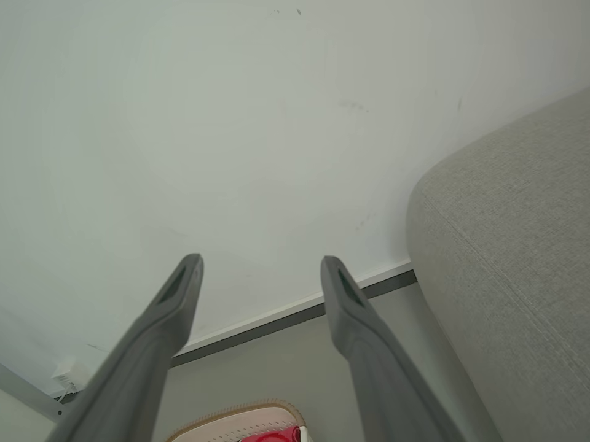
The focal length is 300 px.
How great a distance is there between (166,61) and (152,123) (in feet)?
0.341

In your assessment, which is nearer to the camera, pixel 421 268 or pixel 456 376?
pixel 421 268

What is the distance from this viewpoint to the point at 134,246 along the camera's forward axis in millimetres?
638

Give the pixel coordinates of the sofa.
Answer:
[550, 246]

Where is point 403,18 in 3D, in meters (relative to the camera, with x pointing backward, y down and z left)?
(-0.472, -0.300, -0.159)

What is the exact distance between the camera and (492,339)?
267 mm

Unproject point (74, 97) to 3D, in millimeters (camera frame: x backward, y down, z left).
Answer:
(-492, -215, 382)

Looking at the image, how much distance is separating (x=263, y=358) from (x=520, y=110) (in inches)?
28.67

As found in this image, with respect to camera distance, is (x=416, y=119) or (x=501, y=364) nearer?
(x=501, y=364)

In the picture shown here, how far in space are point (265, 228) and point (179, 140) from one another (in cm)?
23.8

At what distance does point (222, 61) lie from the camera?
484 millimetres

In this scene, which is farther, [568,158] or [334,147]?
[334,147]

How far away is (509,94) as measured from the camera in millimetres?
531

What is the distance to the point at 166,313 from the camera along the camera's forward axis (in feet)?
0.252

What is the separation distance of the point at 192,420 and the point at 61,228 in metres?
0.540

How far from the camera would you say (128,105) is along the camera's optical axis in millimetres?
504

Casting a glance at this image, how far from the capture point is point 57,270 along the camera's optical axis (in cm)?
66.1

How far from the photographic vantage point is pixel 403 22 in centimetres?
47.4
